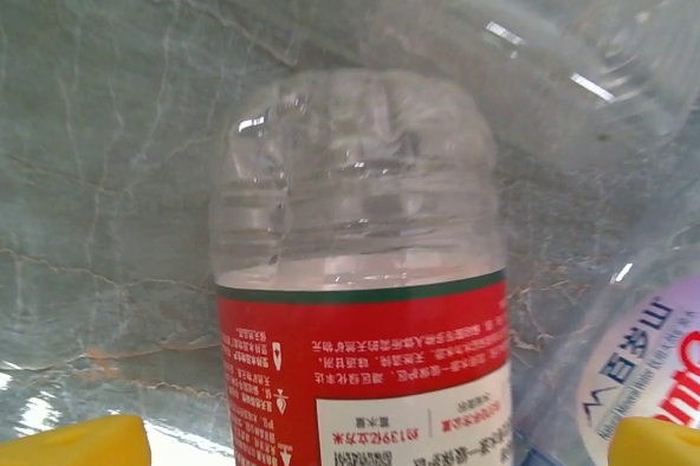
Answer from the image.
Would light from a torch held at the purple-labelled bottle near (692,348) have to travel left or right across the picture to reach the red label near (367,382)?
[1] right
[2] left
2
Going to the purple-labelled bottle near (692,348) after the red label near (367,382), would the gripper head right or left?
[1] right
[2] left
1
